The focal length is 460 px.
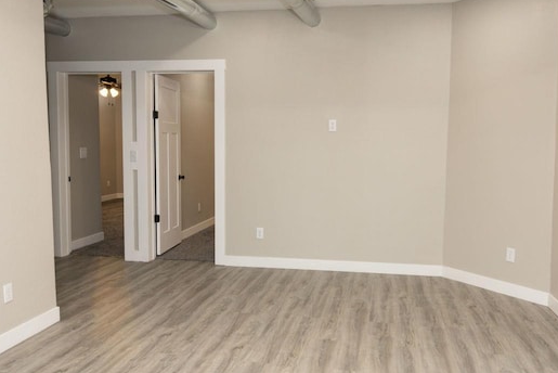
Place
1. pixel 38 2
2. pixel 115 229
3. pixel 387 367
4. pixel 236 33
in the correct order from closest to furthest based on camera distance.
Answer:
pixel 387 367 < pixel 38 2 < pixel 236 33 < pixel 115 229

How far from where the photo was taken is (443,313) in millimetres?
3592

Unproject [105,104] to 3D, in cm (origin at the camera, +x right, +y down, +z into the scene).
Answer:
(-375, -178, 1012)

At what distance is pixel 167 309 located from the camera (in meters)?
3.72

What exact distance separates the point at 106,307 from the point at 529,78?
13.0 ft

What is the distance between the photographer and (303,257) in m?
4.92

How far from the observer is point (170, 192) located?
5648mm

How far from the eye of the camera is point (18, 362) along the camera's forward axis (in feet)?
9.33

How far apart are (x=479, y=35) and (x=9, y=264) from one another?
4.18m

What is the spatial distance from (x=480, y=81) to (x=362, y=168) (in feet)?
4.50

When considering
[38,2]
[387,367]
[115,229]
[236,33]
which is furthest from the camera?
[115,229]

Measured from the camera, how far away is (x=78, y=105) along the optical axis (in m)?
5.72

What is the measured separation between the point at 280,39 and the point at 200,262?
2.55 meters

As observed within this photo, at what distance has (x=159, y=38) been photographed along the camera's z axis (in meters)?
4.98

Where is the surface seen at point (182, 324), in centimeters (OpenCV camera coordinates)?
(-70, 101, 341)

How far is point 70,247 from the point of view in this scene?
5.56 meters

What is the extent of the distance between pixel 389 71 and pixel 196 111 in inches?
118

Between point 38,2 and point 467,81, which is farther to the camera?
point 467,81

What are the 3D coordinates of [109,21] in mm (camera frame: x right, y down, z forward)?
(-1834, -1797, 5058)

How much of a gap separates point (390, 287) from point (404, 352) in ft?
4.49

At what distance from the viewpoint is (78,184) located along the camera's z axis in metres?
5.75

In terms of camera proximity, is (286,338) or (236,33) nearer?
(286,338)

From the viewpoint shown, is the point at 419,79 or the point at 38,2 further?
the point at 419,79
